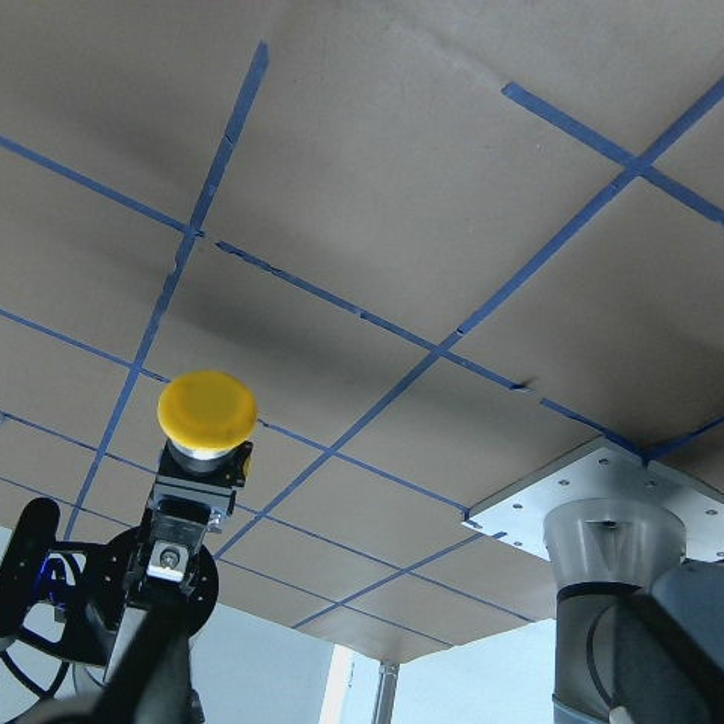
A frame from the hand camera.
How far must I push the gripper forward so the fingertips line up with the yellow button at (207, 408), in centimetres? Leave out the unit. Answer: 29.2
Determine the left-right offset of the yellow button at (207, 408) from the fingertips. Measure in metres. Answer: left: 0.102
